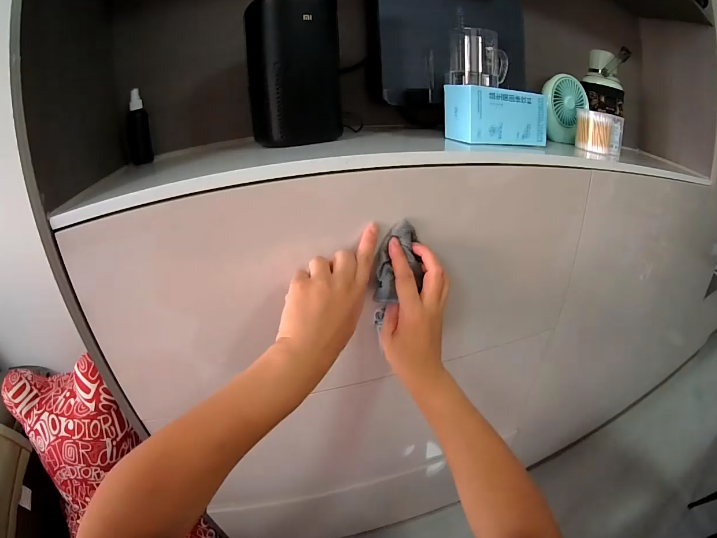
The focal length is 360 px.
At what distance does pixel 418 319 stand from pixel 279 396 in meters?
0.170

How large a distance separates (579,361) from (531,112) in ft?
2.117

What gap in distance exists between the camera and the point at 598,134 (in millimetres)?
509

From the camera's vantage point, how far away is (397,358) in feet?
1.271

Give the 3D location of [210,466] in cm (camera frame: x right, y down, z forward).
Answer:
(-11.4, 15.0, 22.6)

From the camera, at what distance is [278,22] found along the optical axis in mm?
356

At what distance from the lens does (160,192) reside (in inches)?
11.02

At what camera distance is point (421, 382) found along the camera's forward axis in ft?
1.225

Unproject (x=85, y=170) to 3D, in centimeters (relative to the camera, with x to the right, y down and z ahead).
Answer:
(-43.2, -16.8, 43.0)

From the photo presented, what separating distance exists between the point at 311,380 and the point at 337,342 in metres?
0.043

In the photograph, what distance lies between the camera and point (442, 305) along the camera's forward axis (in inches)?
15.49

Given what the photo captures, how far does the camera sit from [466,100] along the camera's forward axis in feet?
1.354

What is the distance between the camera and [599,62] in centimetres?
54.5

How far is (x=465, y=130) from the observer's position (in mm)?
433

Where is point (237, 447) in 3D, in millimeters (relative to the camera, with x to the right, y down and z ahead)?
(-95, 139, 244)
